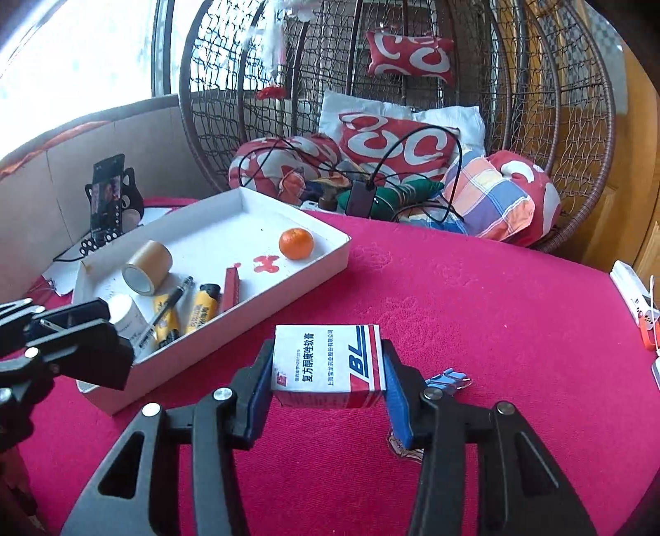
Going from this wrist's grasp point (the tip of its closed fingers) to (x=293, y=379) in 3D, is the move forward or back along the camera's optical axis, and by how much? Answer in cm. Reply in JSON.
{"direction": "back", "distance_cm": 3.2}

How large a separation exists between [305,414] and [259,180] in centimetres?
41.5

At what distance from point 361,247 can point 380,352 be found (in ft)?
0.772

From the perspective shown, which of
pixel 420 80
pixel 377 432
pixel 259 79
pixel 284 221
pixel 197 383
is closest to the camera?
pixel 377 432

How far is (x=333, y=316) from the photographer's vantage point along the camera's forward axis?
236 millimetres

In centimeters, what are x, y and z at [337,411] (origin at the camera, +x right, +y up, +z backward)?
(0.7, -9.4, -16.3)

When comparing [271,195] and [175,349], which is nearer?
[175,349]

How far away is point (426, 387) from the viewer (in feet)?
0.269

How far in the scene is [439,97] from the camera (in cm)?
70.0

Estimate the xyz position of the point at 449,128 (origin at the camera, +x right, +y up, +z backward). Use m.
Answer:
(0.387, 0.481, -0.638)

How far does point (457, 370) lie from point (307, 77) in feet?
3.105

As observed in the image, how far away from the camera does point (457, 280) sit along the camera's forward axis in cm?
27.3

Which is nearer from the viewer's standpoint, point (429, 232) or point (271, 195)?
point (429, 232)

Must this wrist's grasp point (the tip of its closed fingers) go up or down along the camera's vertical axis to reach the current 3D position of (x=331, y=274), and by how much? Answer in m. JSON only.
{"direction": "up", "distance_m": 0.041}

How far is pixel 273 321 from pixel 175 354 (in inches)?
3.77

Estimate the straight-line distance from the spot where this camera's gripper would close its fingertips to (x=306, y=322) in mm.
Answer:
103

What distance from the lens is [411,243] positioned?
33.7 centimetres

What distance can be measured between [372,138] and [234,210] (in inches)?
19.67

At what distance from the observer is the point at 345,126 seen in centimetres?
69.6

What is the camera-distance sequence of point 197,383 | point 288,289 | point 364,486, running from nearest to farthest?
point 364,486 → point 197,383 → point 288,289

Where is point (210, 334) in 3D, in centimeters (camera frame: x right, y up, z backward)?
(-9.2, -4.4, -18.3)

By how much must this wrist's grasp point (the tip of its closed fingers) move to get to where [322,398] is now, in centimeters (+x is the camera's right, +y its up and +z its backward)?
(-0.3, -1.3, 3.1)

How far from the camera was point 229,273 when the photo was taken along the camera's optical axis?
25.6cm

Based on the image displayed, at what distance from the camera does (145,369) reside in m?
0.146

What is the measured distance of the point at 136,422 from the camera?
0.173 feet

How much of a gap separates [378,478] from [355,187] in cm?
38.9
